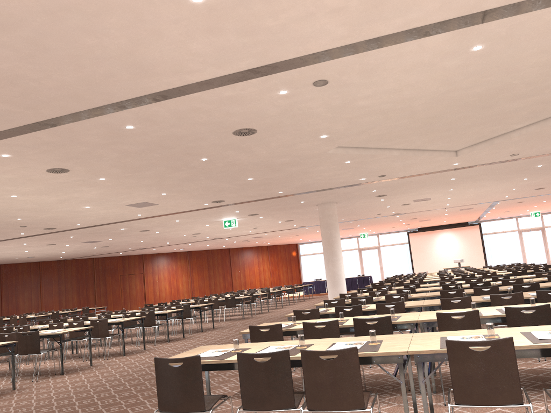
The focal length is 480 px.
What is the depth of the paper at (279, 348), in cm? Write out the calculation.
Edges: (258, 351), (297, 347)
Actual size ≈ 35.9 cm
Size in pixels = √((297 − 258)² + (351 − 347)²) = 39 px
Depth = focal length × actual size ÷ size in pixels = 480 × 35.9 ÷ 39 = 441.8 cm
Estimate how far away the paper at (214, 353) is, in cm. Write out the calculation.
Edges: (199, 354), (231, 351)
Actual size ≈ 30.3 cm
Size in pixels = √((231 − 199)² + (354 − 351)²) = 32 px
Depth = focal length × actual size ÷ size in pixels = 480 × 30.3 ÷ 32 = 454.5 cm
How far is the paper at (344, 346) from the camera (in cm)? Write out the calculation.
Edges: (326, 349), (365, 342)
Actual size ≈ 34.9 cm
Size in pixels = √((365 − 326)² + (349 − 342)²) = 40 px
Depth = focal length × actual size ÷ size in pixels = 480 × 34.9 ÷ 40 = 418.8 cm
